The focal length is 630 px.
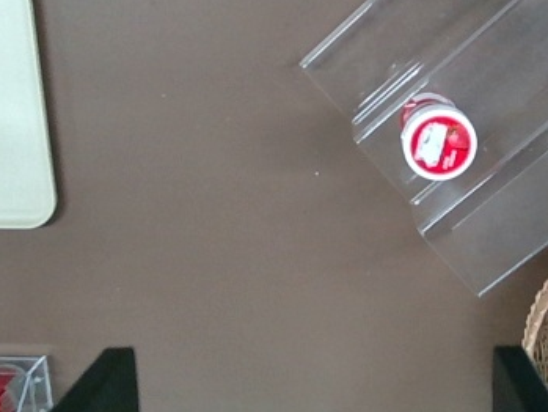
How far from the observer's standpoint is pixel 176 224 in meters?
0.67

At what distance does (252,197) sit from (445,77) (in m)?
0.23

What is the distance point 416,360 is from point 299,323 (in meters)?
0.14

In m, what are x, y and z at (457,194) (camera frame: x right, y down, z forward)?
(0.173, -0.010, 0.576)

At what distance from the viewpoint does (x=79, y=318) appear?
73.4 cm

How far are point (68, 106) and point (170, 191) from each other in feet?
0.42

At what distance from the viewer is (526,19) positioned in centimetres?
54.5

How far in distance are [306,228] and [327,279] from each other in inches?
2.40

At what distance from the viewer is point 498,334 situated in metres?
0.67

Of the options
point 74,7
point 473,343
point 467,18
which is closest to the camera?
point 467,18

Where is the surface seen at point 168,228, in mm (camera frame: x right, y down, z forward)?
(-108, 23, 678)

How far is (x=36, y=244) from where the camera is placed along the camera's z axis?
2.318ft

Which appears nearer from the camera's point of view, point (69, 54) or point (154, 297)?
point (69, 54)

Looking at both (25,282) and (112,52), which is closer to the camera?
(112,52)

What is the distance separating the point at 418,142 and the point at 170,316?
0.41m

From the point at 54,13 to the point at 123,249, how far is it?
0.25 meters

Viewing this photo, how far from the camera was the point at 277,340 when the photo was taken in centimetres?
70.6

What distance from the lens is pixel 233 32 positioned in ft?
1.95

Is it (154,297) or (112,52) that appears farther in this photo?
(154,297)

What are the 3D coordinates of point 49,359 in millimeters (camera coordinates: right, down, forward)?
(-245, 167, 760)

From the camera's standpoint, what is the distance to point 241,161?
2.090ft

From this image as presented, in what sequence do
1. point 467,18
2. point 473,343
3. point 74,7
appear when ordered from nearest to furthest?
1. point 467,18
2. point 74,7
3. point 473,343

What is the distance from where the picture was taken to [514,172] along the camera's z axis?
0.57m
